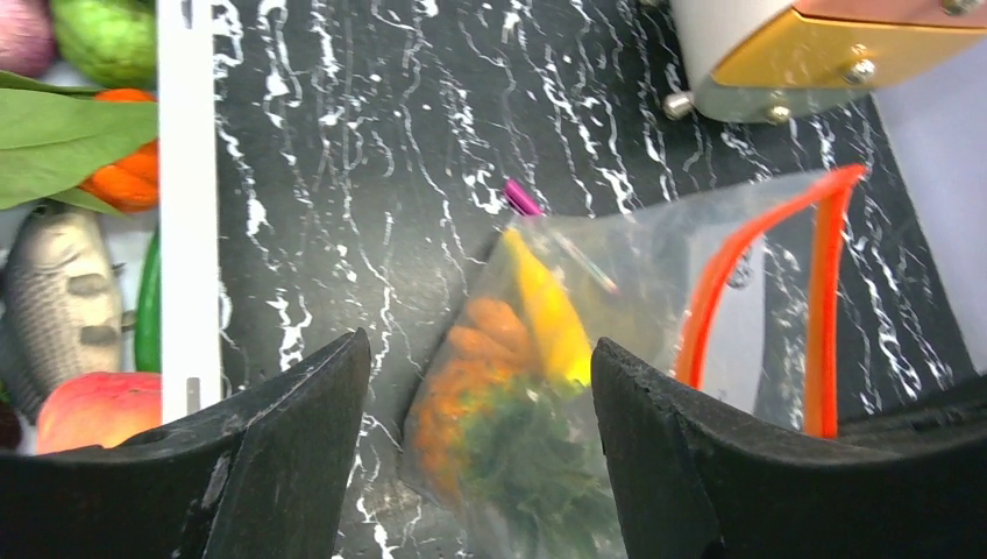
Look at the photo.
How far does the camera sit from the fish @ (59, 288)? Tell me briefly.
The range from the camera to the fish @ (59, 288) is 29.6 cm.
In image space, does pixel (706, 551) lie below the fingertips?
Yes.
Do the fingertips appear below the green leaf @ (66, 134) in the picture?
Yes.
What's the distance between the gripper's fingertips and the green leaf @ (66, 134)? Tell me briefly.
The distance separating the green leaf @ (66, 134) from the fingertips is 28.6 cm.
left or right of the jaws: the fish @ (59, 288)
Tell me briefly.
In this image, the fish @ (59, 288) sits on the gripper's left.
